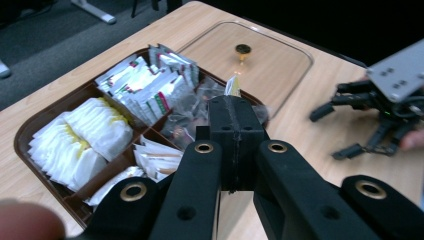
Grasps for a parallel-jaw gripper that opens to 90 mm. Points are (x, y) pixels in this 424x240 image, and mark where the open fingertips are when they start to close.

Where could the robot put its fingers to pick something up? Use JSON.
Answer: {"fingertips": [[229, 57], [253, 61]]}

